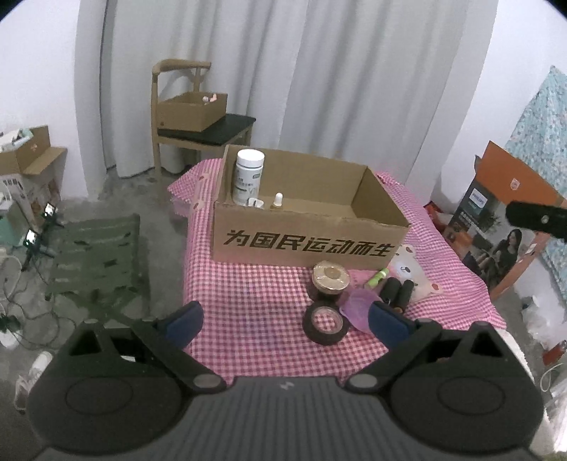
Looking at this photo, what's the depth of pixel (231,190) in inches? A rough figure will do.
Answer:
About 21 inches
Distance of pixel (94,163) from camera < 19 inches? (yes/no)
Answer:
No
Can you tell me which is farther away, pixel (462,167) or pixel (323,304)?
Answer:
Pixel (462,167)
please estimate depth for pixel (107,232)
I need it in inches. A rough figure will do.
Answer:
About 26 inches
What's the distance to pixel (494,216) from the camera position in inches? A rough figure will do.
Answer:
About 37 inches
Report the depth value at pixel (306,64). I need it in inches. A rough figure will do.
Answer:
About 47 inches
